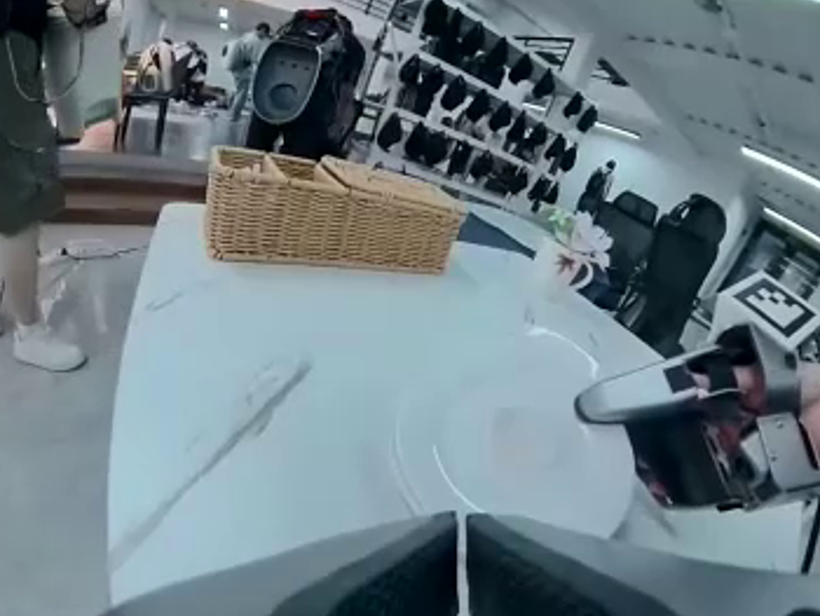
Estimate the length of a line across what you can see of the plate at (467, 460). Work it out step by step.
Actual size ~ 15.9 cm
Opposite edges: (399, 411), (627, 438)
Size in pixels = sqrt((627 - 399)**2 + (438 - 411)**2) = 230 px
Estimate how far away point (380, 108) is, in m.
2.26
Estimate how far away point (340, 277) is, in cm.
37.3
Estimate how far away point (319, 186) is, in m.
0.32
